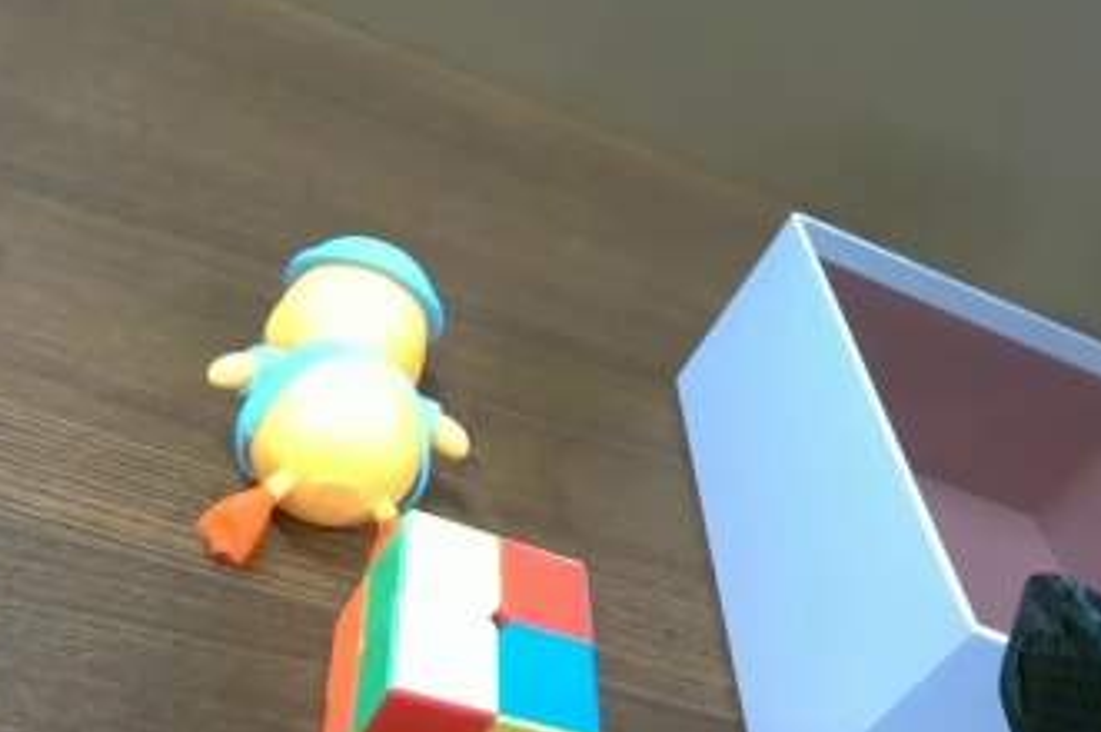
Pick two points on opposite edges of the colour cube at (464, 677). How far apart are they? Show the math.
Real size ≈ 6.5 cm
Edge pixels: (334, 654), (596, 702)
Size in pixels = sqrt((596 - 334)^2 + (702 - 654)^2) = 266 px
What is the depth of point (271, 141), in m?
0.469
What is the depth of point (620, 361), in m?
0.448
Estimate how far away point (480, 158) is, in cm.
53.9
